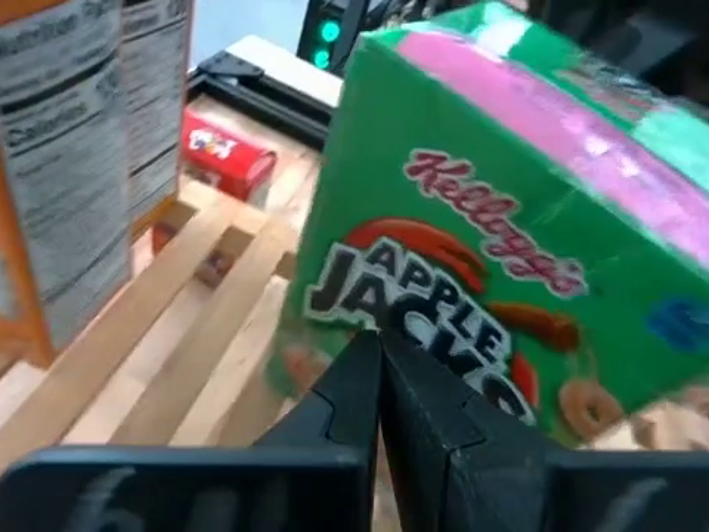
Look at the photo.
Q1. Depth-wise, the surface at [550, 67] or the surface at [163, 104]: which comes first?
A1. the surface at [550, 67]

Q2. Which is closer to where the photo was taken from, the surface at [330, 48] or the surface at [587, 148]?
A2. the surface at [587, 148]

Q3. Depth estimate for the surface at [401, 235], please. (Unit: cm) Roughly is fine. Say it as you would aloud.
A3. nine centimetres

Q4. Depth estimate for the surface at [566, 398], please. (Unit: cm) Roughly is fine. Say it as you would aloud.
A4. nine centimetres

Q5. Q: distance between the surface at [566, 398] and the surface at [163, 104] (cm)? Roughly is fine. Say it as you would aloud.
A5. fifteen centimetres

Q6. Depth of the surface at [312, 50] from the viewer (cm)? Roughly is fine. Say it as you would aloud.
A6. one hundred ninety centimetres

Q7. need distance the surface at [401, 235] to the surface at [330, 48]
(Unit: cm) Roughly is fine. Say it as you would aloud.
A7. one hundred ninety-four centimetres

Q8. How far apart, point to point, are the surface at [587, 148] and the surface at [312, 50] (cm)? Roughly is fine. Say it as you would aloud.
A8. two hundred two centimetres

